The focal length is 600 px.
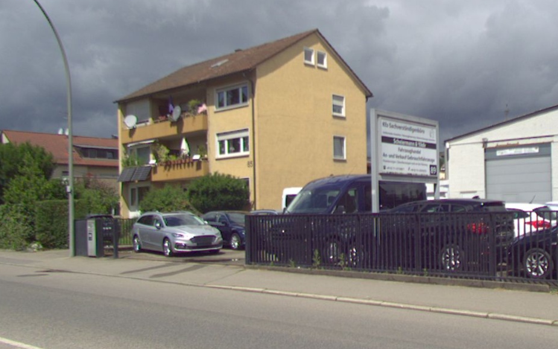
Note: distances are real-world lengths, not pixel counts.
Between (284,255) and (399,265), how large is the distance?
3.54 m

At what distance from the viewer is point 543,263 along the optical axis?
10870mm

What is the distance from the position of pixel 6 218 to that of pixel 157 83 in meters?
21.0

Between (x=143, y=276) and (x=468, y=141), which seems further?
(x=468, y=141)

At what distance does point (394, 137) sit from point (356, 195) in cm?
323

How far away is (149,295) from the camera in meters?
12.4

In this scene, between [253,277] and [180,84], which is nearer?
[253,277]

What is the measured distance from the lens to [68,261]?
22.0 meters

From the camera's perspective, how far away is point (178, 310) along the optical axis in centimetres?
995

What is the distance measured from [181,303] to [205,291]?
171 cm

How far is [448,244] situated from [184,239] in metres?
10.2

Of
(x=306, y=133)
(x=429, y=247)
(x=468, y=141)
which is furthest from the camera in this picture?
(x=306, y=133)

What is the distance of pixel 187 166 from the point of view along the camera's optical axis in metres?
38.4

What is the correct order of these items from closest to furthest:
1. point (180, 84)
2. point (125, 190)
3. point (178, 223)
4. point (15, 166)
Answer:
point (178, 223)
point (15, 166)
point (180, 84)
point (125, 190)

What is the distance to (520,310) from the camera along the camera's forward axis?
8.50m

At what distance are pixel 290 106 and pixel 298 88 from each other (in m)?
1.33

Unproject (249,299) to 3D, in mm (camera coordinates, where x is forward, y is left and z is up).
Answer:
(11148, 521, -2224)

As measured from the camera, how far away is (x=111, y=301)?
11351 mm

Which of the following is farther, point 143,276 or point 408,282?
point 143,276

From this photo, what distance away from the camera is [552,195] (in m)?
30.1

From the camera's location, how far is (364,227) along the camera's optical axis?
43.4 ft

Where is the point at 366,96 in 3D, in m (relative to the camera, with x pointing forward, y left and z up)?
(41.29, -6.04, 5.21)

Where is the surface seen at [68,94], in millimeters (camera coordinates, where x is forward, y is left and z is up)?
(23292, 7447, 2752)
